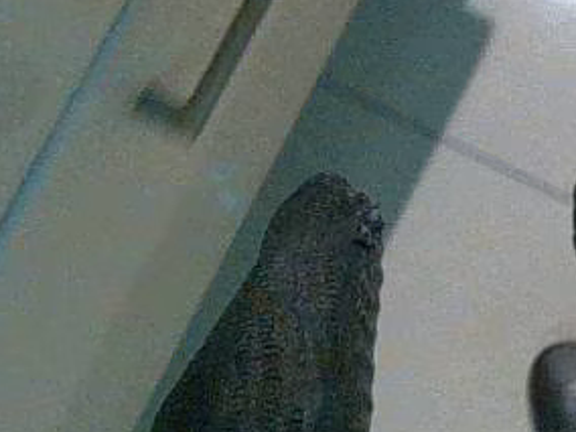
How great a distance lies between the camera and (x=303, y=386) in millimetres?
67

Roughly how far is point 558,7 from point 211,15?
15.21 inches

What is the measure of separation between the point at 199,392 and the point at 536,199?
0.598 metres

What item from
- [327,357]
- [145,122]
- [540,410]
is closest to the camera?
[327,357]

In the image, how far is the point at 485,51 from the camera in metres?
0.655

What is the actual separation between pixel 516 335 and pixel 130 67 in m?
0.414

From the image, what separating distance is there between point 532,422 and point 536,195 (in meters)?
0.173

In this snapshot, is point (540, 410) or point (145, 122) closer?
point (145, 122)

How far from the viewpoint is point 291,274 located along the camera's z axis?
79 mm

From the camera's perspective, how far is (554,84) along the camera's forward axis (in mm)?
638

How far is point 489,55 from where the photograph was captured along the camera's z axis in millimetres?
654

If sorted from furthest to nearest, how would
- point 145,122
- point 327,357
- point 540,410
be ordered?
1. point 540,410
2. point 145,122
3. point 327,357

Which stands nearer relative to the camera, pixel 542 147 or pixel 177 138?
pixel 177 138

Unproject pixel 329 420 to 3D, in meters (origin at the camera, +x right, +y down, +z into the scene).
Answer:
(0.003, 0.016, 0.066)

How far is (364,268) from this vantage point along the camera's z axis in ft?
0.276

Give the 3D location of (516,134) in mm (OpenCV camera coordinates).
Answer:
(182, -64, 643)

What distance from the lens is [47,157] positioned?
303 millimetres

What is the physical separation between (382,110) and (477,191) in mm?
103

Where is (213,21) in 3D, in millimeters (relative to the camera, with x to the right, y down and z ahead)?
(-32, -85, 367)

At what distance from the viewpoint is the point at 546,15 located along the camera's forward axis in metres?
0.644

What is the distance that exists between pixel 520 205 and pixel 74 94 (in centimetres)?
42.6

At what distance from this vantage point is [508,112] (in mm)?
647

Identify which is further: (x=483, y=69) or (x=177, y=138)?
(x=483, y=69)
